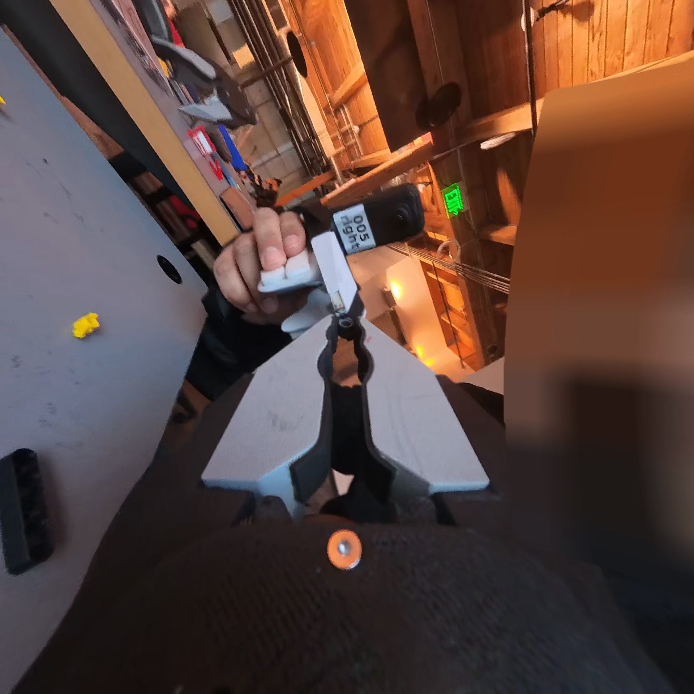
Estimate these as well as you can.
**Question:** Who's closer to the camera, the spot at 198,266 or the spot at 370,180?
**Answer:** the spot at 198,266

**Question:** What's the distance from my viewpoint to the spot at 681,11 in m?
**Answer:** 1.70 m

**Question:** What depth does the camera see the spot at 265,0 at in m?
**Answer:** 4.87 m

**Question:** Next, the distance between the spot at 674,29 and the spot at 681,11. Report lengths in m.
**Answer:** 0.07 m

